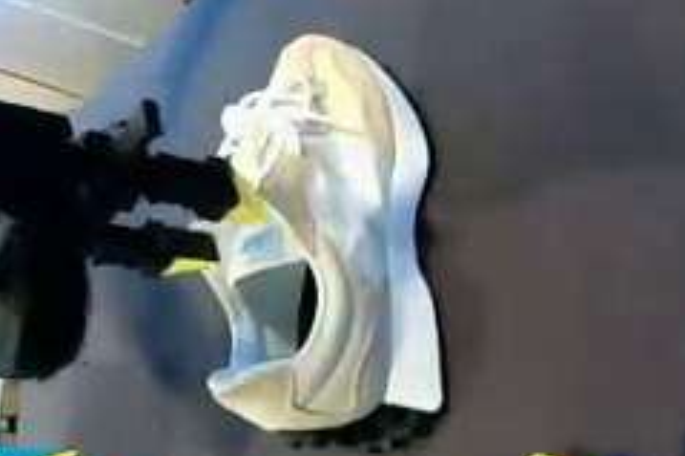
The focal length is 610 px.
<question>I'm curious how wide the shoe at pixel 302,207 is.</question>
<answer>Probably around 11.4 centimetres.</answer>
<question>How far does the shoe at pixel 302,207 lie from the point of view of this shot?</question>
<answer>Estimated at 31.7 centimetres.</answer>
